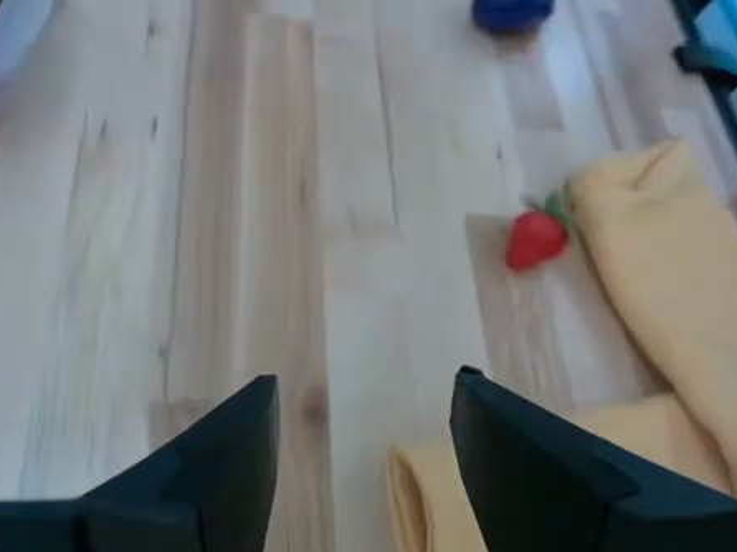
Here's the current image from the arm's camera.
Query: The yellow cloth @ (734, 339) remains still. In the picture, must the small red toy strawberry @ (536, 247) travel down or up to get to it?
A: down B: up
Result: A
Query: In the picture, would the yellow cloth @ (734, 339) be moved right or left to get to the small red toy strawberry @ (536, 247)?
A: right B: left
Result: B
